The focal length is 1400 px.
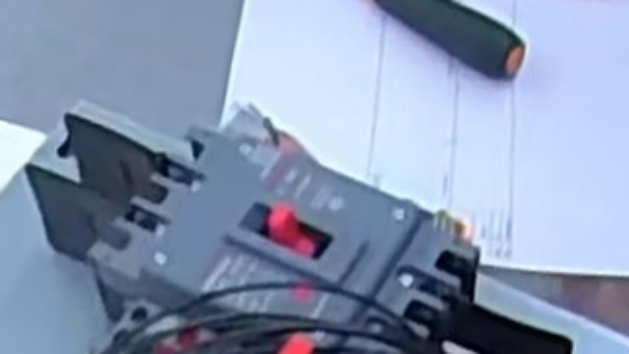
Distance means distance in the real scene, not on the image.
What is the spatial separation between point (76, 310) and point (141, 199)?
69mm

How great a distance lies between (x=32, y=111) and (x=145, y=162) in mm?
121

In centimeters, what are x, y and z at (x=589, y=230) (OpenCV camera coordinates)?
(12.0, 2.3, 61.4)

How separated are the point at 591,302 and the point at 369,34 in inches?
6.97

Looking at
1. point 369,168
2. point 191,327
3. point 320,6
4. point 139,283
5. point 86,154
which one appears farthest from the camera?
point 320,6

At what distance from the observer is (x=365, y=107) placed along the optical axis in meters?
0.659

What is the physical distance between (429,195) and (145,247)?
151 millimetres

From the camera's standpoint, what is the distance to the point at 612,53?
67.7cm

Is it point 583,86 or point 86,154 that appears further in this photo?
point 583,86

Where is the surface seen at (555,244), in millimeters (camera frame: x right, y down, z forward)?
(106, 29, 613)

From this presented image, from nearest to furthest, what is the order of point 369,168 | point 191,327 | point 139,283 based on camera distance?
point 191,327
point 139,283
point 369,168

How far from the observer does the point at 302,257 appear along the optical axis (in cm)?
51.6

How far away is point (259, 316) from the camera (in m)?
0.480

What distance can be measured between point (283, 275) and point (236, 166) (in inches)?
2.35

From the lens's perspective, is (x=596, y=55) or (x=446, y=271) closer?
(x=446, y=271)

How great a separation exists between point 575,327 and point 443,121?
0.127m

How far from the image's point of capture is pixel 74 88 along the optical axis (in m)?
0.666

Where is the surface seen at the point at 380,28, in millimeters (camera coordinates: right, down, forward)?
(33, -74, 690)

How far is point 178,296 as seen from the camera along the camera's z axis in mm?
515

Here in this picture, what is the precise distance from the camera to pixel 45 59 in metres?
0.670

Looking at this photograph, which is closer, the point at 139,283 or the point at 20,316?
the point at 139,283

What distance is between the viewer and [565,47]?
67.5 centimetres

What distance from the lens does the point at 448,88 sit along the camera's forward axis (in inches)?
26.22
